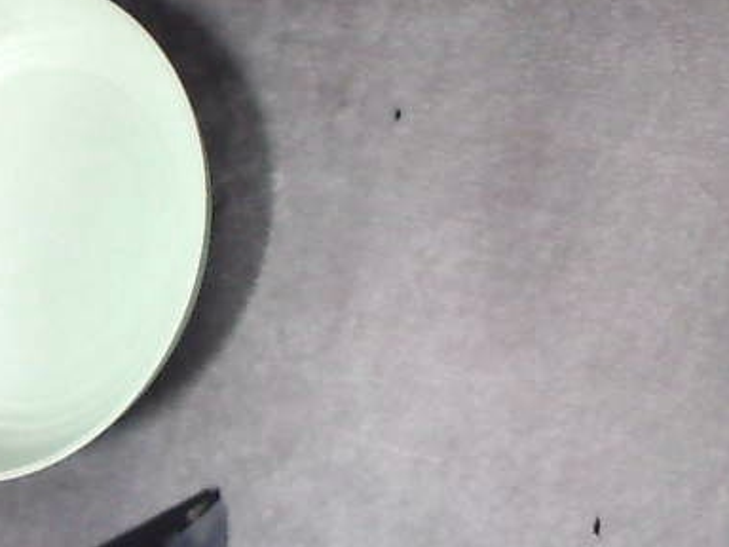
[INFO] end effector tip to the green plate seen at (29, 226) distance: 12 in
